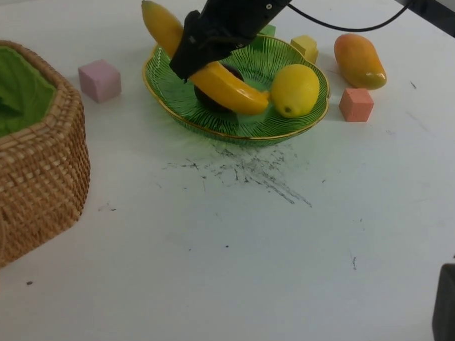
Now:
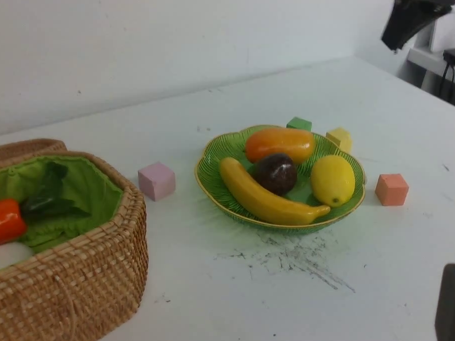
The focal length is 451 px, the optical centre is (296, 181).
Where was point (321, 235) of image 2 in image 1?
[279, 148]
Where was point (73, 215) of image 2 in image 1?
[2, 113]
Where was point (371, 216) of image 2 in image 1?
[333, 131]
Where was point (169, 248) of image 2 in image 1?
[115, 155]
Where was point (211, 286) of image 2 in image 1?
[161, 197]
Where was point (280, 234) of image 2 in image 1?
[236, 145]
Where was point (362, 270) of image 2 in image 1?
[319, 186]
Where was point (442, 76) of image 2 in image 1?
out of view
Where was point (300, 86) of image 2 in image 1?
out of view
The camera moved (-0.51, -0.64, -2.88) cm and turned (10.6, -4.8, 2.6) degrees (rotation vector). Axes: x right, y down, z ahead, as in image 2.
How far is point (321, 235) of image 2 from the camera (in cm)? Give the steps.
In image 1: (279, 148)
Lens distortion: small
With the camera's turn undone = (279, 148) rotated by (-10.6, 4.8, -2.6) degrees = (317, 232)
Parallax in x = 317 - 321 = -4 px, too small to triangulate
Depth: about 61.1 cm
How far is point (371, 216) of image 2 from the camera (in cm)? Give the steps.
In image 1: (333, 131)
Lens distortion: small
With the camera's turn undone = (333, 131) rotated by (-10.6, 4.8, -2.6) degrees = (371, 212)
Parallax in y = 212 - 216 = -4 px, too small to triangulate
Depth: about 65.4 cm
